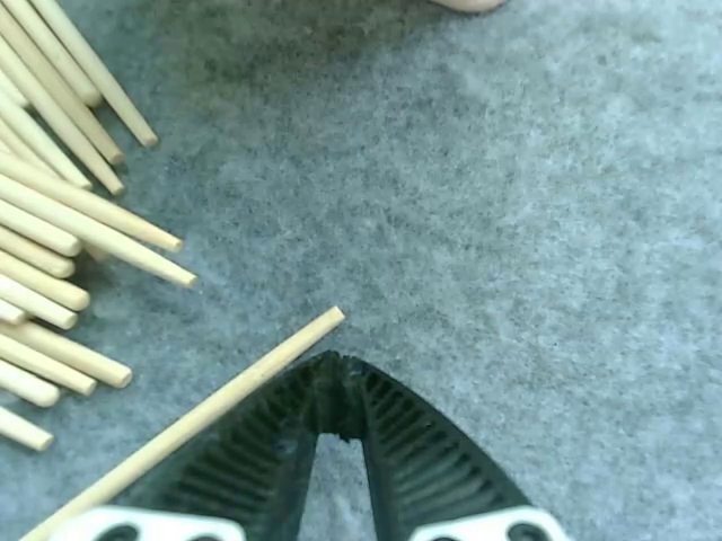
depth of the surface at column 169, row 278 (centimetres) = 12.5
depth reading for the surface at column 159, row 343 (centimetres) = 13.8
range to the surface at column 421, row 195 (centimetres) = 14.8
the surface at column 81, row 264 → the surface at column 17, row 131 length (centimetres) = 4.0
the surface at column 17, row 131 depth (from camera) (centimetres) = 14.0
the surface at column 489, row 148 camera range (centimetres) = 15.2
